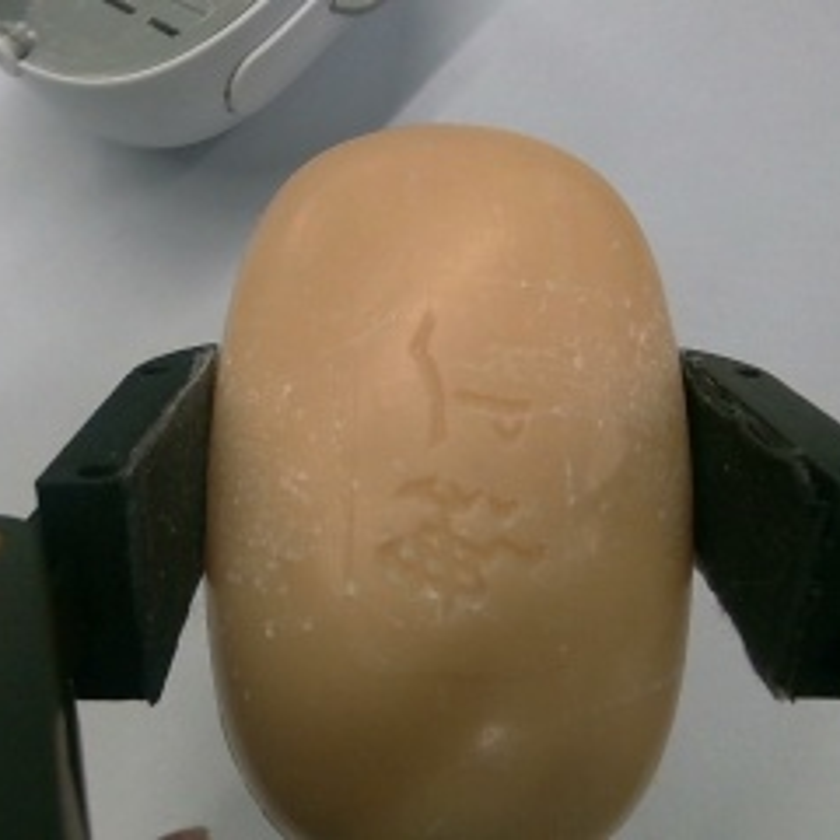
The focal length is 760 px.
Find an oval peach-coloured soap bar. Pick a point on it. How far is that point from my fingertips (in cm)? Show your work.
Where the fingertips would meet: pixel (429, 387), depth: about 10.8 cm
Oval peach-coloured soap bar: pixel (449, 533), depth: about 7.8 cm
Forward = object depth - fingertip depth = 7.8 - 10.8 = -3.0 cm
Right of the fingertips: about 0.1 cm
Down from the fingertips: about 1.6 cm
Distance = sqrt(forward^2 + right^2 + down^2) = sqrt((-3.0)^2 + 0.1^2 + 1.6^2) = 3.4 cm
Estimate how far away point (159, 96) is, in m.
0.166
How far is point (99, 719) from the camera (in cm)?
17.6
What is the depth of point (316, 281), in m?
0.090
